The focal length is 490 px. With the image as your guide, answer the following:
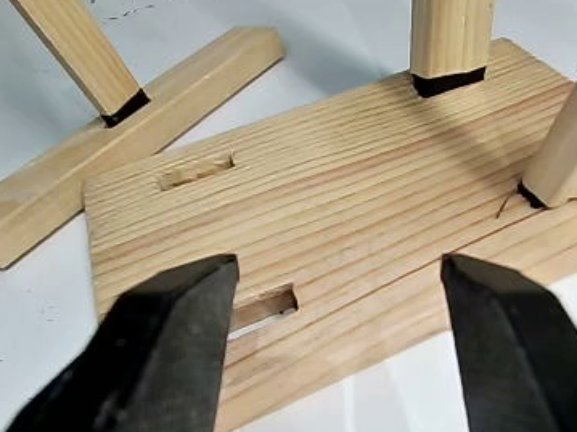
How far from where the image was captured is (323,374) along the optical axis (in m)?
0.165

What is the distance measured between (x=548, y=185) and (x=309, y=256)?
0.093 meters

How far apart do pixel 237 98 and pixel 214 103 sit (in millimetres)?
17

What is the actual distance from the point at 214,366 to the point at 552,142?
5.47 inches

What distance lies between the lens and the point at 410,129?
0.221m

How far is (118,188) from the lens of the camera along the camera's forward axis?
0.770ft

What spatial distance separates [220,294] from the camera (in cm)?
9.8

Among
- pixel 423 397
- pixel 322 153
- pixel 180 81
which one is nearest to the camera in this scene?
pixel 423 397

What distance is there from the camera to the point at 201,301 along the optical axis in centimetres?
8.7

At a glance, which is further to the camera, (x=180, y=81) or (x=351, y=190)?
(x=180, y=81)

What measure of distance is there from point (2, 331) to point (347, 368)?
151 mm

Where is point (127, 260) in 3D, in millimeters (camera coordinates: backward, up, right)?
(-202, -18, -62)

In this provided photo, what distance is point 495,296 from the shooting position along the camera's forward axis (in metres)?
0.071

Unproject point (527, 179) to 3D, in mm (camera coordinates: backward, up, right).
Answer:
(-179, 15, 93)

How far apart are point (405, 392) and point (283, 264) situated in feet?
0.209

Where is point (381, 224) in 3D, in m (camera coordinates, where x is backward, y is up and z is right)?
(-0.186, -0.003, 0.036)

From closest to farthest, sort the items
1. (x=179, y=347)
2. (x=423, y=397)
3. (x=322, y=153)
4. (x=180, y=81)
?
(x=179, y=347) → (x=423, y=397) → (x=322, y=153) → (x=180, y=81)

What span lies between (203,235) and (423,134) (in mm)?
106

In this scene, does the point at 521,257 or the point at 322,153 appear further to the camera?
the point at 322,153

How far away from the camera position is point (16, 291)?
0.781ft

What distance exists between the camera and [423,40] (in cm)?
22.4

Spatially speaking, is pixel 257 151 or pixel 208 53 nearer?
pixel 257 151

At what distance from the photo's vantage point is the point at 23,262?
0.822 feet
